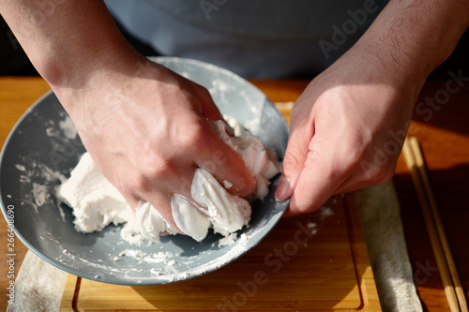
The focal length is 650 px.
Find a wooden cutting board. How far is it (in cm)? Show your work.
Location: (261, 273)
Edges: (61, 309), (368, 256)
Span in pixels = sqrt((368 - 61)^2 + (309 - 256)^2) = 312 px
Real span ≈ 21.4 cm
Distance = focal length * real span / span in pixels = 650 * 21.4 / 312 = 44.6 cm
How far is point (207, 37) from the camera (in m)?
0.57
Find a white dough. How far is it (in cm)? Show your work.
Location: (185, 211)
Edges: (74, 213), (280, 170)
Span in pixels = sqrt((280 - 74)^2 + (213 - 170)^2) = 210 px
Real span ≈ 14.7 cm
Distance = focal length * real span / span in pixels = 650 * 14.7 / 210 = 45.5 cm
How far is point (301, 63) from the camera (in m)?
0.59
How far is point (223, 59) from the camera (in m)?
0.59
